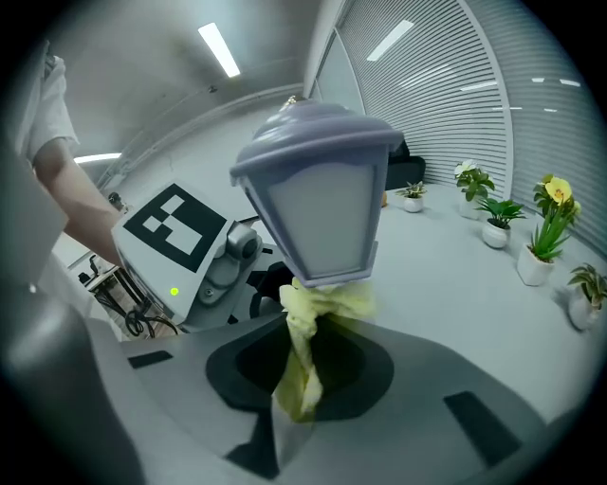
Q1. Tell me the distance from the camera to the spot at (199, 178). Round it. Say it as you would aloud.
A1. One hundred twenty-two inches

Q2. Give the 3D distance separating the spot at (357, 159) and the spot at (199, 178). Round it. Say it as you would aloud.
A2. One hundred seventy-one inches

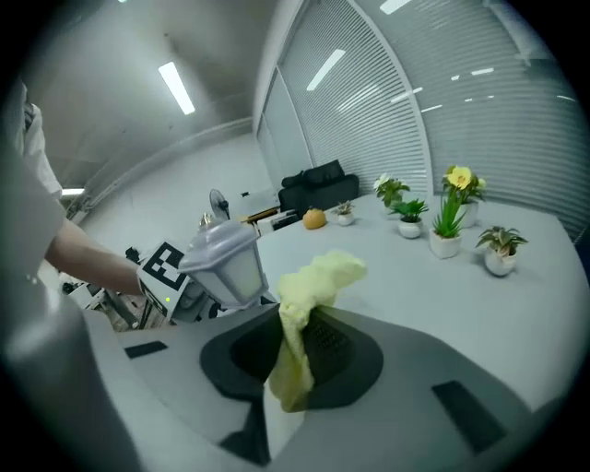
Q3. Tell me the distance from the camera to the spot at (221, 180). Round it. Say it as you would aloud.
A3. One hundred twenty-five inches

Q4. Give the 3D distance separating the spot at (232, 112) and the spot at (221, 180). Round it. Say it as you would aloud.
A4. Sixty-six inches

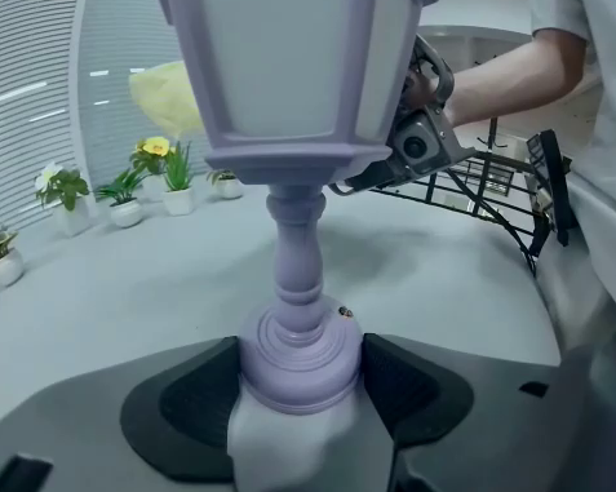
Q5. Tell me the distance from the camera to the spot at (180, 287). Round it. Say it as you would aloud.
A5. Six inches

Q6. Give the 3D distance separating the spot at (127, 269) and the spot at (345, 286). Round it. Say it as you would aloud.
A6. Nine inches

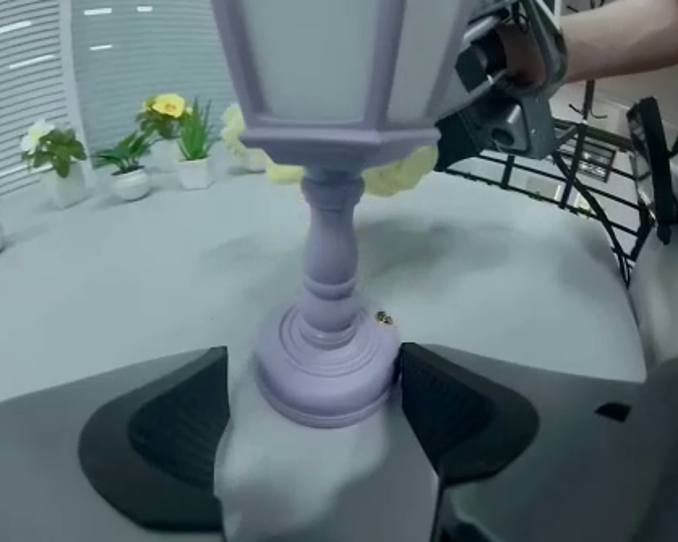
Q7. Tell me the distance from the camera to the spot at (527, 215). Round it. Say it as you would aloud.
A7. Eleven inches

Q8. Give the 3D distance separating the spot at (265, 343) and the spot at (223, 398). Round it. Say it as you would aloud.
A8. One inch

